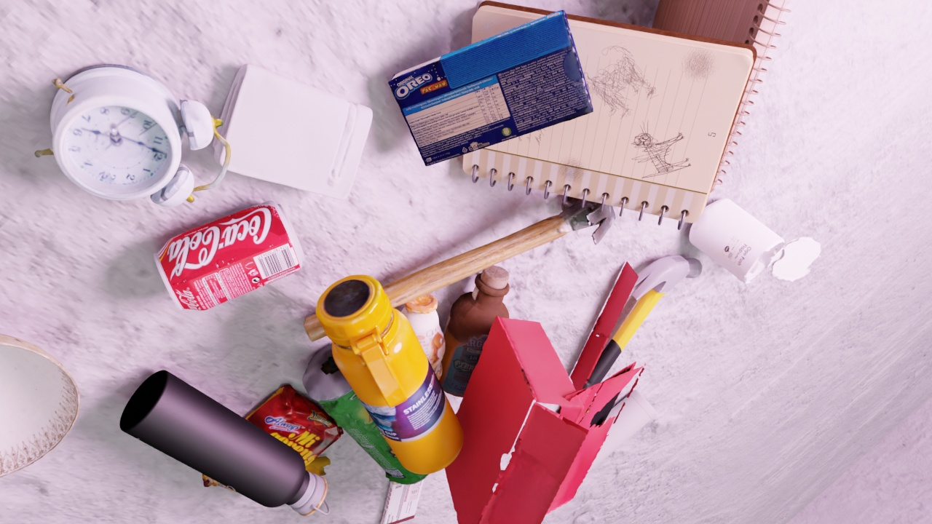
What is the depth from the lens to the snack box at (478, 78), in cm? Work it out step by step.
Edges: (407, 125), (579, 58)
True size across the line of sight: about 15.1 cm
Apparent size = sqrt((579 - 407)^2 + (125 - 58)^2) = 185 px
Focal length: about 670 px
Depth = focal length * true size / apparent size = 670 * 15.1 / 185 = 54.7 cm
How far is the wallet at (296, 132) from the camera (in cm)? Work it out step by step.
Edges: (221, 113), (360, 159)
True size across the line of sight: about 11.7 cm
Apparent size = sqrt((360 - 221)^2 + (159 - 113)^2) = 146 px
Depth = focal length * true size / apparent size = 670 * 11.7 / 146 = 53.7 cm
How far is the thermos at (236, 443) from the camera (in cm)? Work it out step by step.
Edges: (129, 398), (326, 505)
True size across the line of sight: about 21.8 cm
Apparent size = sqrt((326 - 129)^2 + (505 - 398)^2) = 224 px
Depth = focal length * true size / apparent size = 670 * 21.8 / 224 = 65.2 cm
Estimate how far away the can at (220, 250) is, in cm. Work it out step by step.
Edges: (165, 284), (293, 230)
True size across the line of sight: about 11.4 cm
Apparent size = sqrt((293 - 165)^2 + (284 - 230)^2) = 139 px
Depth = focal length * true size / apparent size = 670 * 11.4 / 139 = 54.9 cm
